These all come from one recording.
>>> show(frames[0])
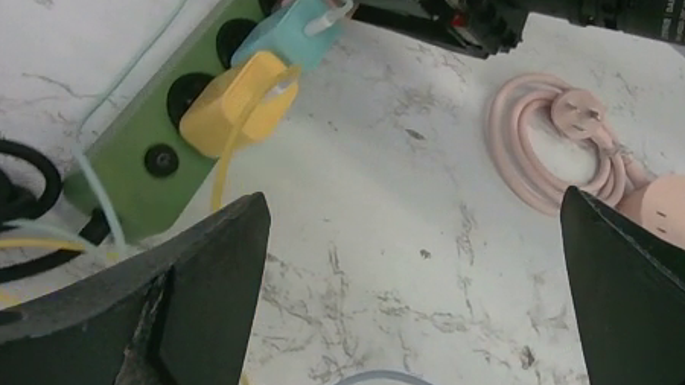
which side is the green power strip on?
left
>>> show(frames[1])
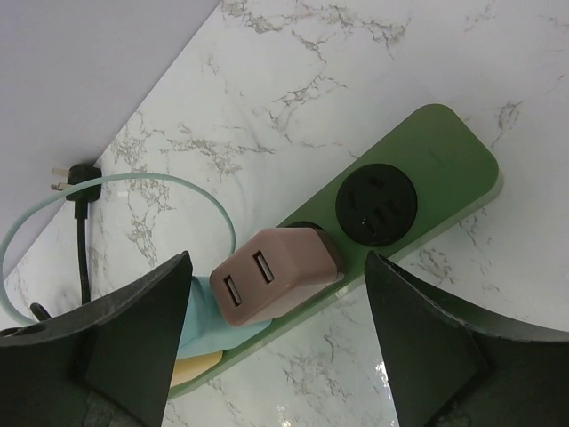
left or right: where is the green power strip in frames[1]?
right
